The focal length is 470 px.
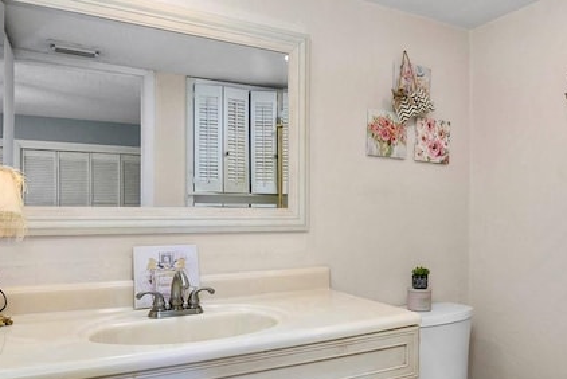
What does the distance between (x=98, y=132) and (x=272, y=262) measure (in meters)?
0.77

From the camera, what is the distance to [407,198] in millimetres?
2167

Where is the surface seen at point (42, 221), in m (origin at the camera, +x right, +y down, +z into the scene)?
(-0.75, 0.10, 1.56)

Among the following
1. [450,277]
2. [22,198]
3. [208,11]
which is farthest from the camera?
[450,277]

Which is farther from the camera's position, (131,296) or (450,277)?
(450,277)

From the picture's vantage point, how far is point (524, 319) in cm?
204

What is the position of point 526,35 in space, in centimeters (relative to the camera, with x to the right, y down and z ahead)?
(112, -71, 208)

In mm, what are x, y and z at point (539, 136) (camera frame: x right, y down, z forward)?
(1148, -239, 2006)

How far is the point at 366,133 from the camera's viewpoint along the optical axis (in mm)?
2075

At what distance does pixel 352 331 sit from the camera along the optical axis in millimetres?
1330

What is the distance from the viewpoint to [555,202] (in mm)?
1923

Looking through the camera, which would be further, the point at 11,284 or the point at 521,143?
the point at 521,143

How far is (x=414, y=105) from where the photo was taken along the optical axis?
2.13 meters

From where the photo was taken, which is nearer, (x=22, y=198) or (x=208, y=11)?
(x=22, y=198)

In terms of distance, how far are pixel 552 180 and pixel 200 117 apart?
150cm

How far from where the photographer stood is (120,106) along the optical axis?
168 centimetres

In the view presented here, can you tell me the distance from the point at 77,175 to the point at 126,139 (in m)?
0.20

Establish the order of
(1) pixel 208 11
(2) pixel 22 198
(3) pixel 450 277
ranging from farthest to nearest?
(3) pixel 450 277 → (1) pixel 208 11 → (2) pixel 22 198

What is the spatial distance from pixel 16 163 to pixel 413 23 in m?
1.73

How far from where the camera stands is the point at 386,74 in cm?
214

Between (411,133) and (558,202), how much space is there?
713 mm

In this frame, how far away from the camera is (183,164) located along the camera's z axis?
175 cm

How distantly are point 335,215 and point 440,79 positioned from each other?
2.96 feet
